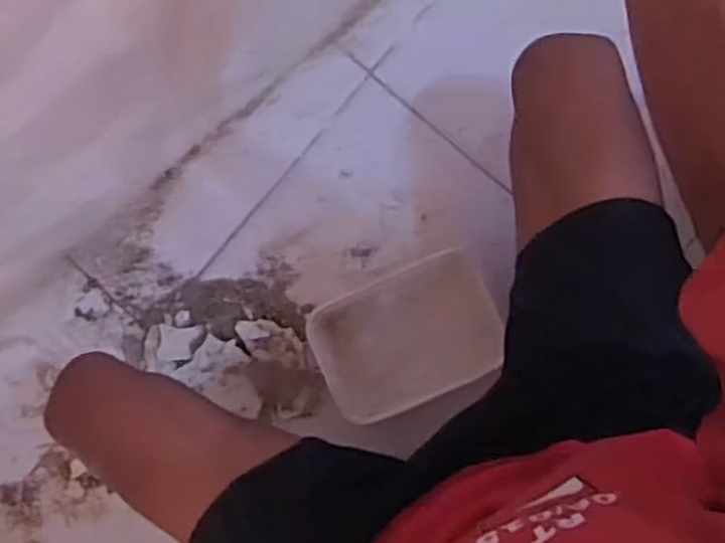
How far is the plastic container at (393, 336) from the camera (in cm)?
84.5
